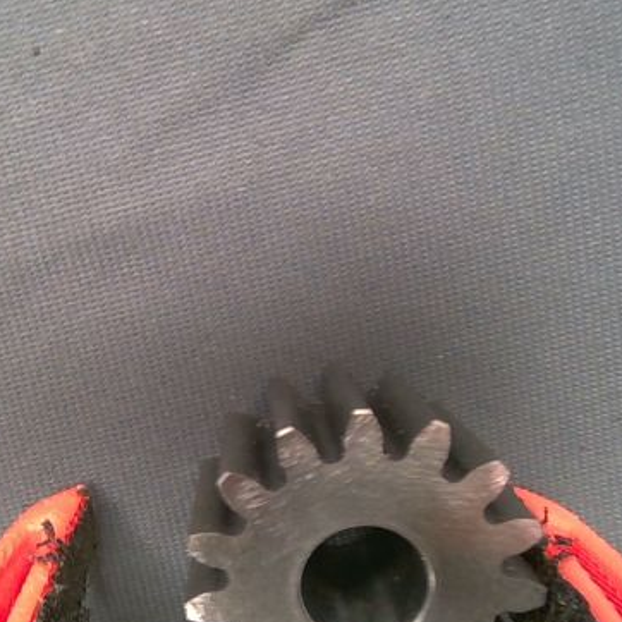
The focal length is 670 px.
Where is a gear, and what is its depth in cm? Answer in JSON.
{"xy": [371, 573], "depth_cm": 8.8}
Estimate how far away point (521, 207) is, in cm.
9.2
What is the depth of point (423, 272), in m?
0.093
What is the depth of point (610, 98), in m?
0.089
